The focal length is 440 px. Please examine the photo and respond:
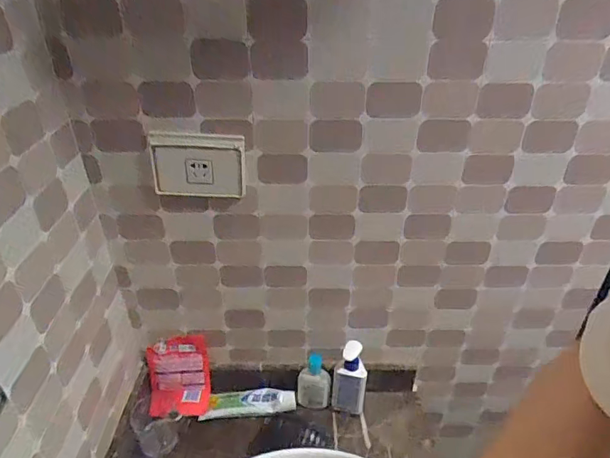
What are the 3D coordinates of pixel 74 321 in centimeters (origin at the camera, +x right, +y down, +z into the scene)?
(-32.6, 13.1, 62.5)

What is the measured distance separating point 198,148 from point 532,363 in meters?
0.734

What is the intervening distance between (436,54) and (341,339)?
20.15 inches

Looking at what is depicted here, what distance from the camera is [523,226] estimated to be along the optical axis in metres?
0.699

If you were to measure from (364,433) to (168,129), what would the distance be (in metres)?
0.635

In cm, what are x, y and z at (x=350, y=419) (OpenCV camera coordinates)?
(8.6, 36.0, 83.5)

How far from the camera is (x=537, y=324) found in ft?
2.640

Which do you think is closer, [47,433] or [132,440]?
[47,433]

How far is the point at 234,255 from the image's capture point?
0.731 metres

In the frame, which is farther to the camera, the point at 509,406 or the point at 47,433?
the point at 509,406

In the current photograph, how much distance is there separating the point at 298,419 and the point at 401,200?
1.520 ft

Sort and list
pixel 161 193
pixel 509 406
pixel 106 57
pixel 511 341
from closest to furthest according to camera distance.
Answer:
pixel 106 57
pixel 161 193
pixel 511 341
pixel 509 406

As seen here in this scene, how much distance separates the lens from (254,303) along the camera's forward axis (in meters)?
0.795

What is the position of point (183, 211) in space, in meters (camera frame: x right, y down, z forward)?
(-0.188, -0.027, 0.683)

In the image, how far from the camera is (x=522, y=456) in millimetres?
389

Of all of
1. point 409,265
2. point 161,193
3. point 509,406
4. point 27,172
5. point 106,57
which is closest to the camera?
point 27,172

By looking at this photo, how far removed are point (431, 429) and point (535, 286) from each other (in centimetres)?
41.8

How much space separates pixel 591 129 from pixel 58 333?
0.770 m

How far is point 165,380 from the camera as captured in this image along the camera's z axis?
0.852 meters

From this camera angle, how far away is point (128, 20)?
0.547m

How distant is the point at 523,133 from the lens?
2.028 ft

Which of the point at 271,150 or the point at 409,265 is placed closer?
the point at 271,150

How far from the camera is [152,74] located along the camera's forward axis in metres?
0.580
